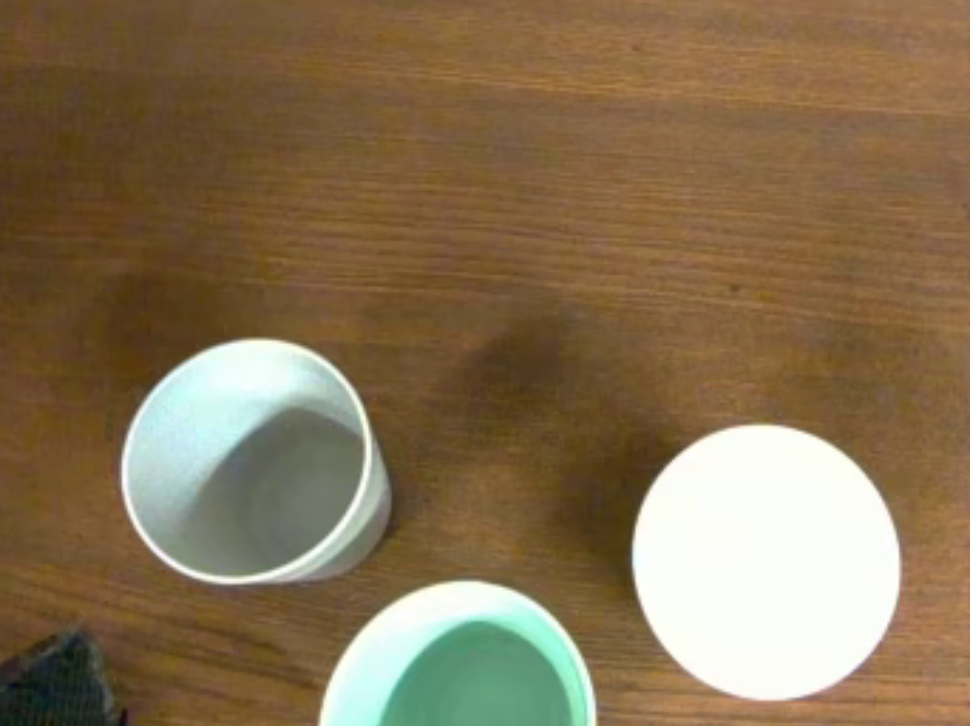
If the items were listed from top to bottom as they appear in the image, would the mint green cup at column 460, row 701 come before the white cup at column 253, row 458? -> no
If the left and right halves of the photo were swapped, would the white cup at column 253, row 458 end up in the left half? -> no
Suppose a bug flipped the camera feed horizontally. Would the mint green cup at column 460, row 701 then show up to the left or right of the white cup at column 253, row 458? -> left
